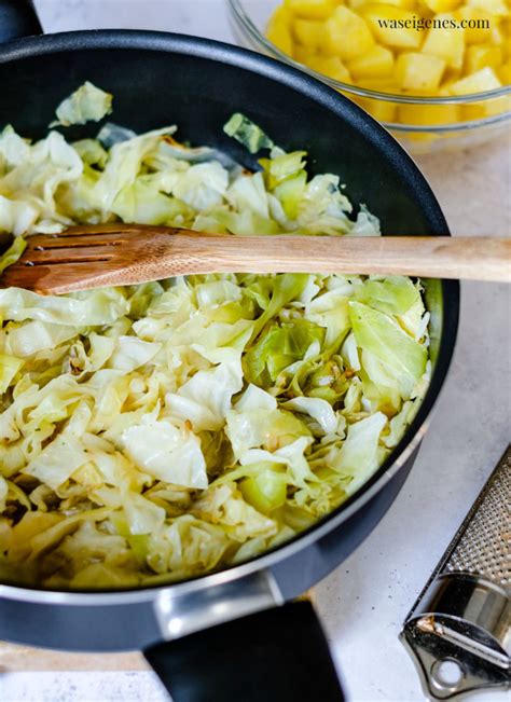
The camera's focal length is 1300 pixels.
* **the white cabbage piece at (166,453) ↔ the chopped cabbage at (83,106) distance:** 0.229 meters
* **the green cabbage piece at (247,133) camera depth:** 0.766 meters
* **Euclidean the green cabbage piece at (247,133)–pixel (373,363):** 0.174 meters
